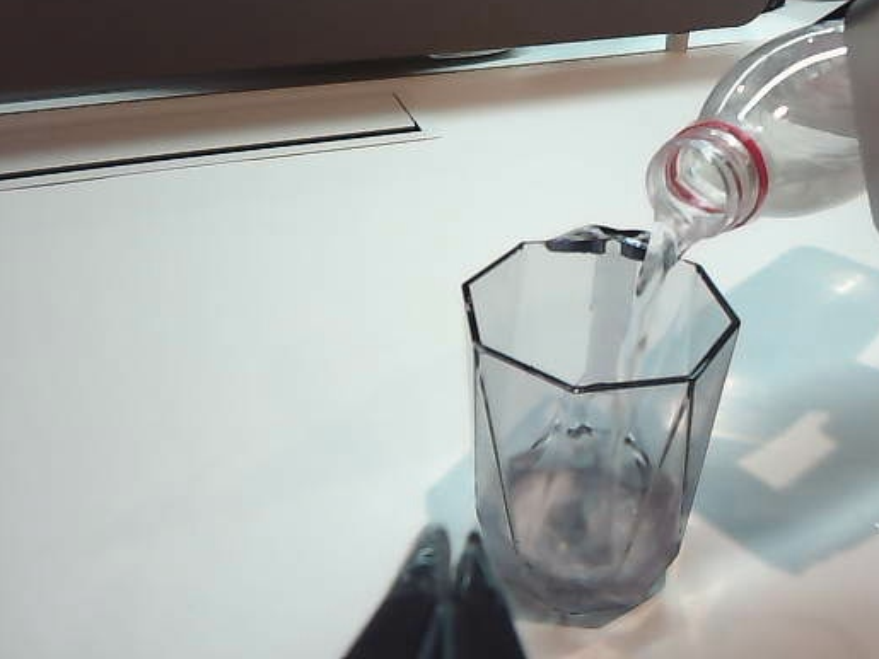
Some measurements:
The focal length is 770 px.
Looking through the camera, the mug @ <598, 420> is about 20 centimetres away.
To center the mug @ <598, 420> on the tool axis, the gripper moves 3 centimetres right and 6 centimetres down.
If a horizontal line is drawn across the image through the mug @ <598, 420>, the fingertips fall below it.
